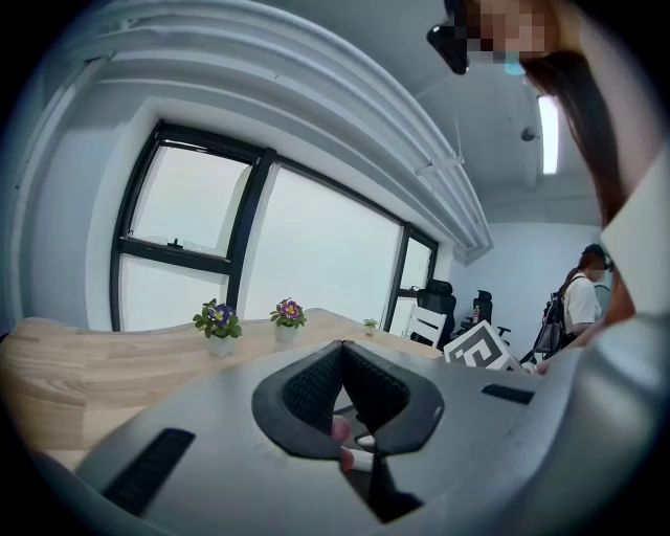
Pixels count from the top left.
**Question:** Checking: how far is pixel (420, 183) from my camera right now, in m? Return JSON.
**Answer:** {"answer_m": 1.362}

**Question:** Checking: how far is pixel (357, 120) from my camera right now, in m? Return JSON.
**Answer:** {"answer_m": 0.816}

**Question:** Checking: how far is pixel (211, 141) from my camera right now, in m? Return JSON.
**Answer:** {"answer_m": 0.753}

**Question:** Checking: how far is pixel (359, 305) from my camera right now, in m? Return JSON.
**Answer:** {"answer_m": 1.682}

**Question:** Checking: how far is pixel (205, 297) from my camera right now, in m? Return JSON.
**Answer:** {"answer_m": 0.906}

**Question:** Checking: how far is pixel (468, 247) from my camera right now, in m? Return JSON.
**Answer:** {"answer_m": 2.608}

